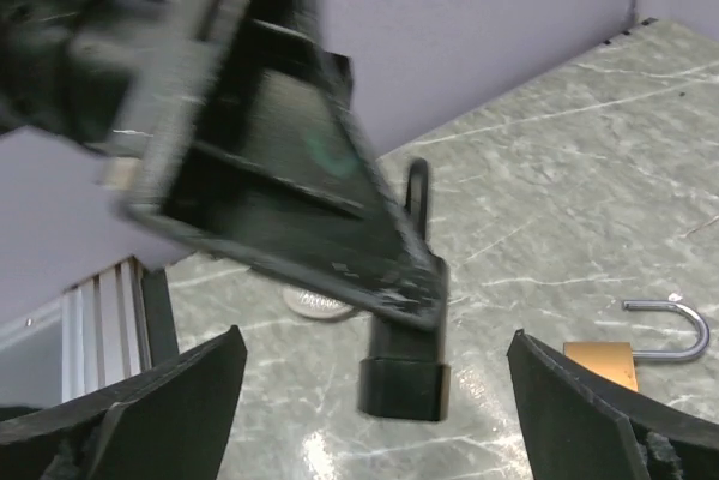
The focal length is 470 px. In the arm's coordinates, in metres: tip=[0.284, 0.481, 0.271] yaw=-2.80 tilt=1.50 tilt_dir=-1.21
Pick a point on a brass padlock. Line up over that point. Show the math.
Brass padlock: pixel (605, 360)
Going straight down, the gripper lands at: (375, 344)
Error right in the image ≈ 0.114 m
Error up in the image ≈ 0.095 m, after correcting for the viewing angle (in raw pixels, the point is below the landing spot)
Image right, in the arm's axes = (cos(yaw), sin(yaw)) = (cos(-2.80), sin(-2.80)) = (-0.942, -0.335)
Image up, in the arm's axes = (-sin(yaw), cos(yaw)) = (0.335, -0.942)
Move = error right × image right + error up × image up = 0.114 × (-0.942, -0.335) + 0.095 × (0.335, -0.942) = (-0.076, -0.128) m
Goal = tip + move = (0.284, 0.481) + (-0.076, -0.128) = (0.208, 0.353) m
Distance to move = √((-0.076)² + (-0.128)²) = 0.149 m
Lined up to begin with (within 0.02 m)? 0.149 ≥ 0.02, so no
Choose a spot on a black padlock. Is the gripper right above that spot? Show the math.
Black padlock: pixel (404, 384)
Going straight down, the gripper lands at: (375, 344)
Error right in the image ≈ 0.012 m
Error up in the image ≈ -0.019 m
Image right, in the arm's axes = (cos(yaw), sin(yaw)) = (cos(-2.80), sin(-2.80)) = (-0.942, -0.335)
Image up, in the arm's axes = (-sin(yaw), cos(yaw)) = (0.335, -0.942)
Move = error right × image right + error up × image up = 0.012 × (-0.942, -0.335) + (-0.019) × (0.335, -0.942) = (-0.018, 0.014) m
Goal = tip + move = (0.284, 0.481) + (-0.018, 0.014) = (0.266, 0.495) m
Distance to move = √((-0.018)² + 0.014²) = 0.023 m
Lined up (within 0.02 m)? 0.023 ≥ 0.02, so no
